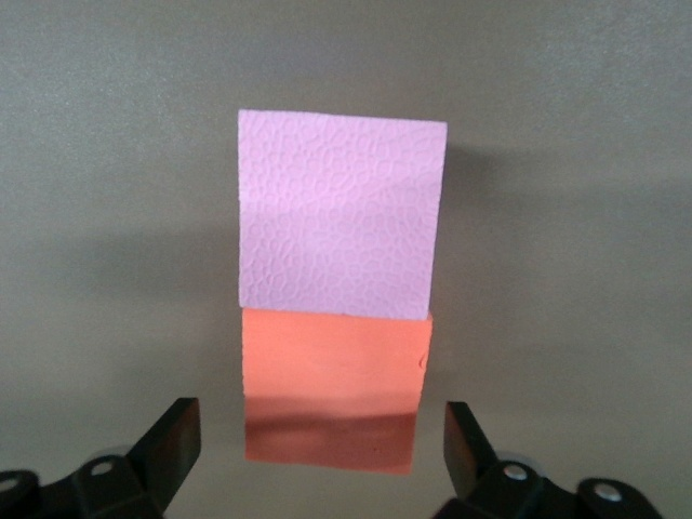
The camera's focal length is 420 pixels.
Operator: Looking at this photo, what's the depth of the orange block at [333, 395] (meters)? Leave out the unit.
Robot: 0.140
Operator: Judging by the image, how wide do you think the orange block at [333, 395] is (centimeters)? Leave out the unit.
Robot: 6.0
